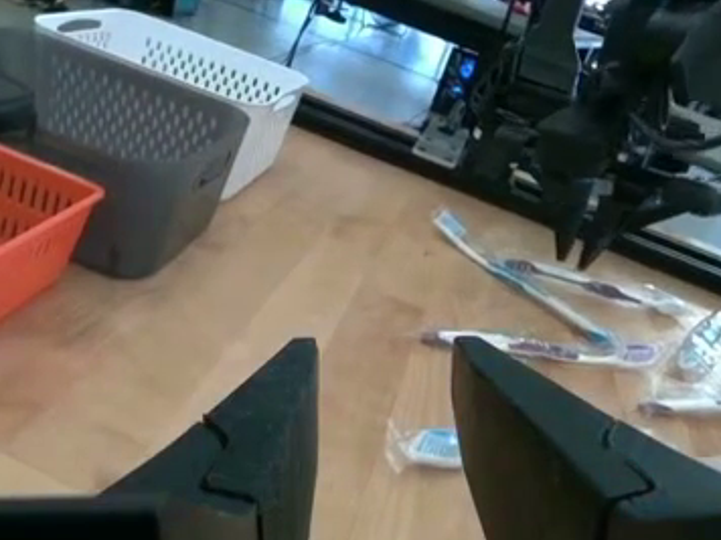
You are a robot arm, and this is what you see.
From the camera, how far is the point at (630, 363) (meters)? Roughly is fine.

Somewhere near 0.49 meters.

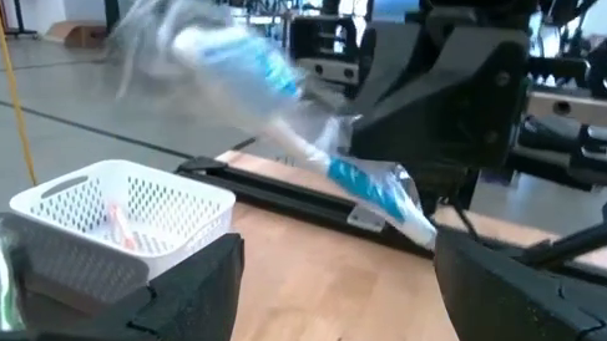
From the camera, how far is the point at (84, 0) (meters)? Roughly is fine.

Somewhere near 5.77 meters.

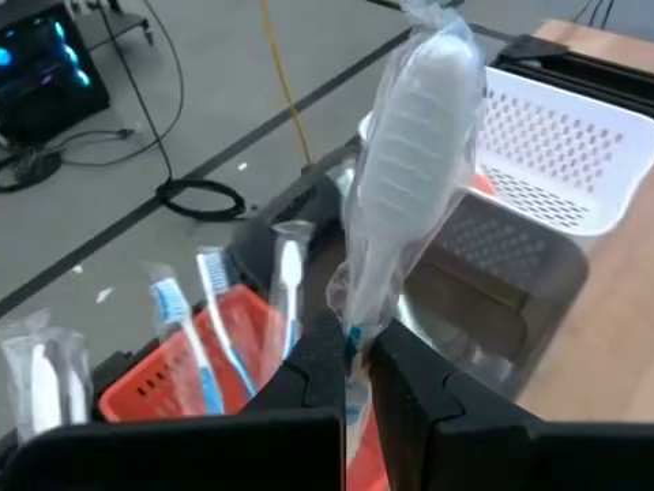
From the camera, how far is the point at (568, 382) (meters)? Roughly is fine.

Somewhere near 0.30 meters.

